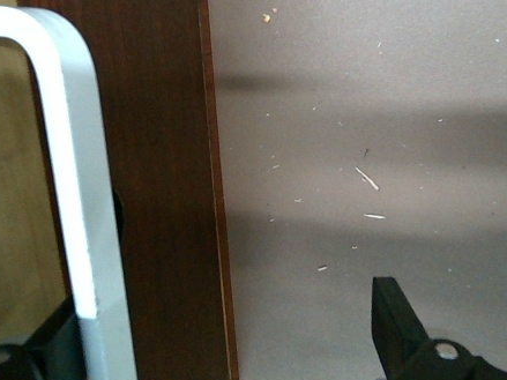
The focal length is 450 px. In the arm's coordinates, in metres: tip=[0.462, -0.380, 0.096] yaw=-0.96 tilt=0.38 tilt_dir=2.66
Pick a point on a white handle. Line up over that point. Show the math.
White handle: pixel (52, 42)
Spot straight below the gripper: (313, 187)
Gap right in the image ≈ -0.028 m
Gap up in the image ≈ 0.095 m
Image right, in the arm's axes = (cos(yaw), sin(yaw)) = (cos(-0.96), sin(-0.96)) = (0.574, -0.819)
Image up, in the arm's axes = (-sin(yaw), cos(yaw)) = (0.819, 0.574)
Move = gap right * image right + gap up * image up = -0.028 * (0.574, -0.819) + 0.095 * (0.819, 0.574) = (0.062, 0.077) m
Target = tip + move = (0.462, -0.380) + (0.062, 0.077) = (0.524, -0.303) m
Distance to move = sqrt(0.062^2 + 0.077^2) = 0.099 m
Already lined up (within 0.02 m)? 0.099 >= 0.02, so no
